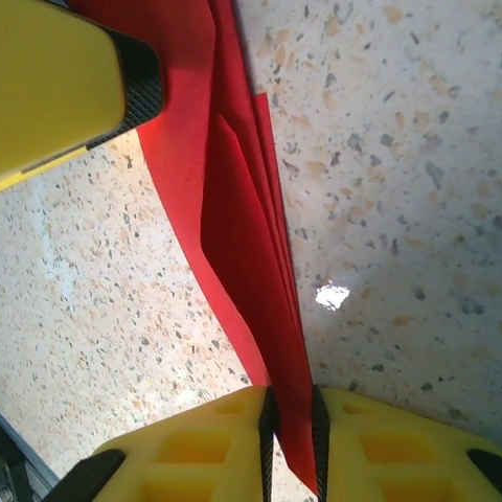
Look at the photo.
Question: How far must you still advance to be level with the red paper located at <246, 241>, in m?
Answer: The red paper located at <246, 241>: 0.016 m.

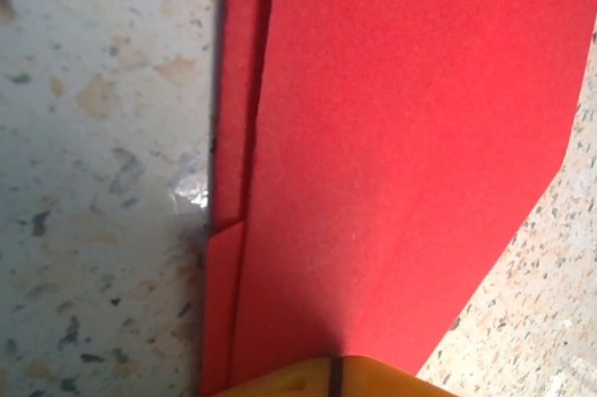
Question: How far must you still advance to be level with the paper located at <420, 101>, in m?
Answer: The paper located at <420, 101>: 0.015 m.

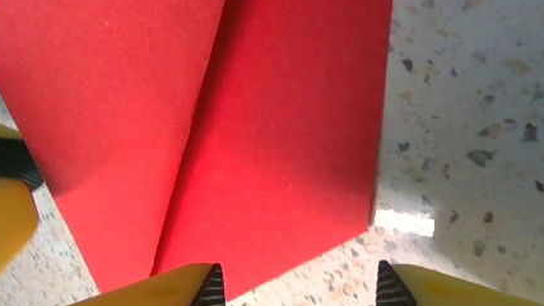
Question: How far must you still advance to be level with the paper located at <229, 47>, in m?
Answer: The paper located at <229, 47>: 0.043 m.

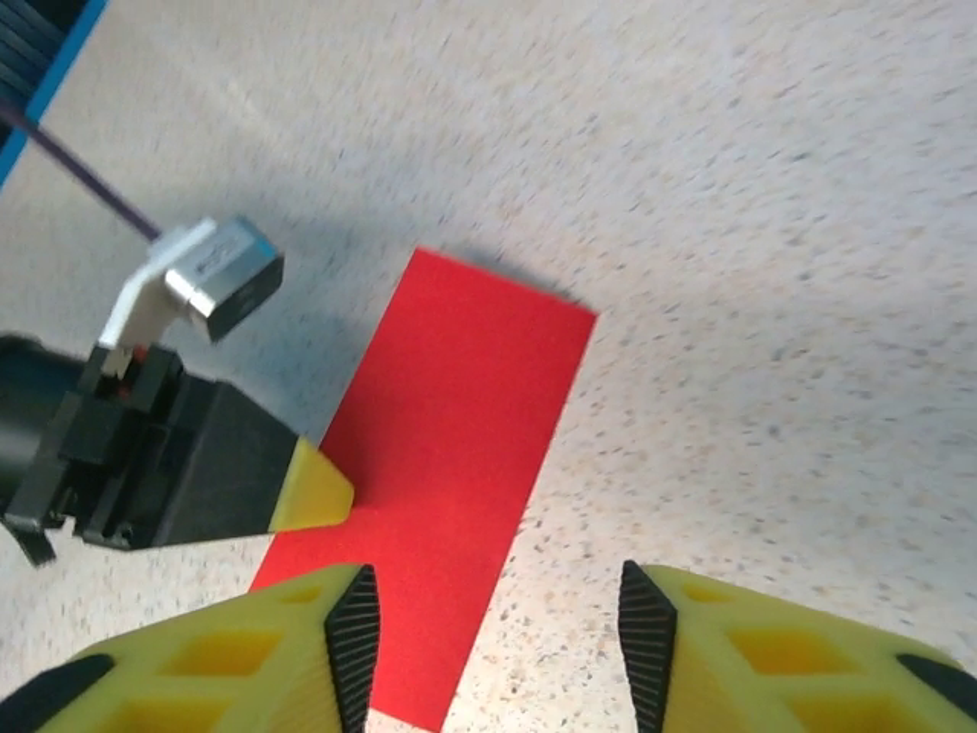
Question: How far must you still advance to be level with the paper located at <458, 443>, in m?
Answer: The paper located at <458, 443>: 0.165 m.

